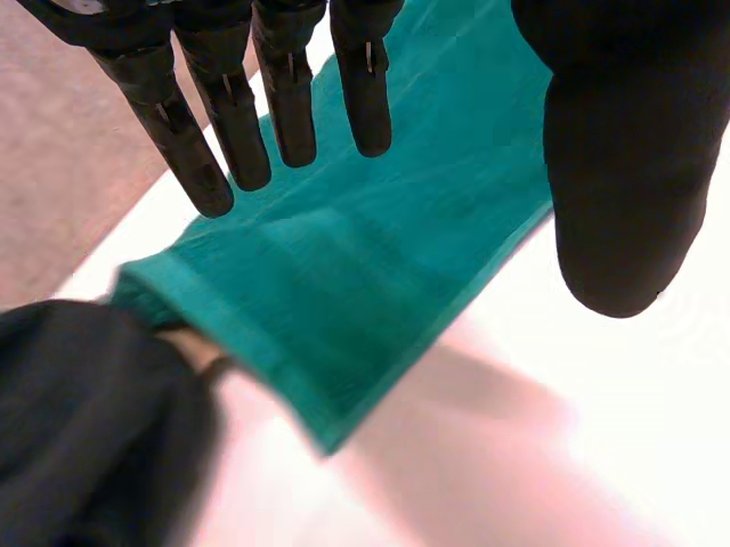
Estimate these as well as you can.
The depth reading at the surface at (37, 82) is 0.521 m.
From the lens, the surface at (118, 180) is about 0.606 m away.
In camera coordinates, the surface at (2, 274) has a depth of 0.543 m.
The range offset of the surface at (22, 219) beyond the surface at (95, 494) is 0.350 m.
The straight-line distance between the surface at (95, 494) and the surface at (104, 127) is 0.531 m.
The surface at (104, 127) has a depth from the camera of 0.578 m.
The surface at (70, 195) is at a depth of 0.572 m.
